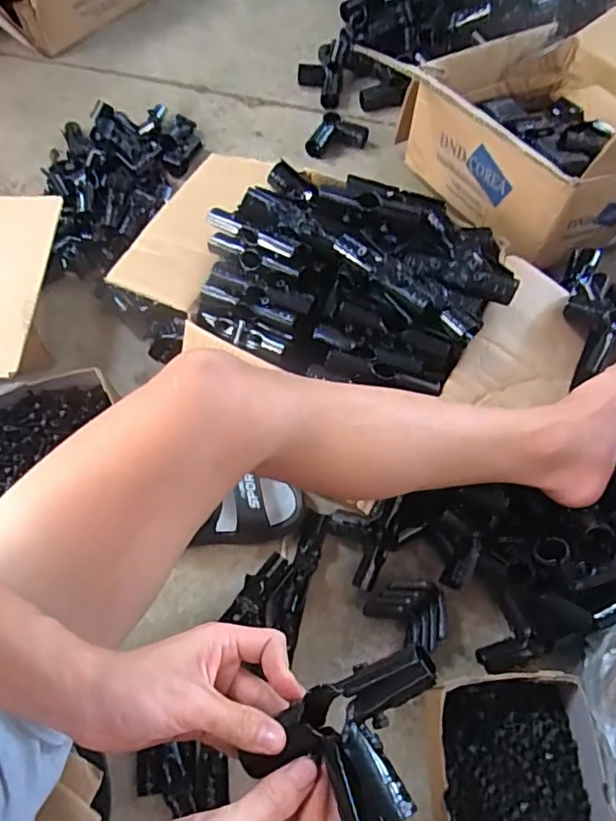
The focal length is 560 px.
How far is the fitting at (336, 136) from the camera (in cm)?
96.0
